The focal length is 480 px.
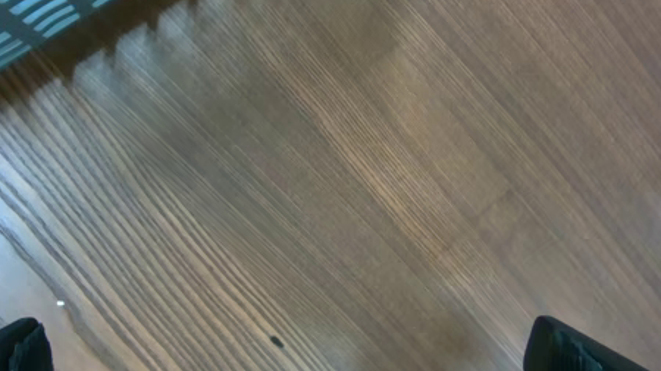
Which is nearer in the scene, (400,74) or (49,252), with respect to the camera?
(49,252)

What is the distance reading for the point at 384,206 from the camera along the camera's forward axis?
0.409 meters

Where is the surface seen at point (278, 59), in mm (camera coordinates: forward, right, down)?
(379, -42, -102)

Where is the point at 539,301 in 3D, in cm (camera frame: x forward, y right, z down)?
(45.4, 19.0, 10.6)

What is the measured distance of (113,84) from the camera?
1.129 feet

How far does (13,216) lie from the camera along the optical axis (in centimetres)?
32.7

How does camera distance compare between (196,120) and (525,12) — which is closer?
(196,120)

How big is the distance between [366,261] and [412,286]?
1.87 inches

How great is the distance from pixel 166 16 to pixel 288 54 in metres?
0.099

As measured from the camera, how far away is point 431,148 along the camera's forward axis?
0.419 meters

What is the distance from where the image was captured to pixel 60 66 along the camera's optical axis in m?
0.333

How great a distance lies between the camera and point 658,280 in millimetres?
492

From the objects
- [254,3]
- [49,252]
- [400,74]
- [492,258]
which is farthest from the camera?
[492,258]

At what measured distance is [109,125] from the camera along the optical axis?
0.344m

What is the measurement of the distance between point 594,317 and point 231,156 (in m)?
0.371

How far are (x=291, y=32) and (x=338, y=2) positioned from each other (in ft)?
0.159

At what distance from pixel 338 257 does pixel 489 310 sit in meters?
0.150

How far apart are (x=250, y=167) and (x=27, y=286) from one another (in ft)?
0.614

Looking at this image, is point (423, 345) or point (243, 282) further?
point (423, 345)

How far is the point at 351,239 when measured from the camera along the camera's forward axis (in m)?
0.401

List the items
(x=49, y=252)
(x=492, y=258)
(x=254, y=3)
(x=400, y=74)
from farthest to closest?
1. (x=492, y=258)
2. (x=400, y=74)
3. (x=254, y=3)
4. (x=49, y=252)

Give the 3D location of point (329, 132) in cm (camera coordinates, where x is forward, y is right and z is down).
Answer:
(39.3, -0.1, -4.4)

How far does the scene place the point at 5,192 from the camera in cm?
32.5
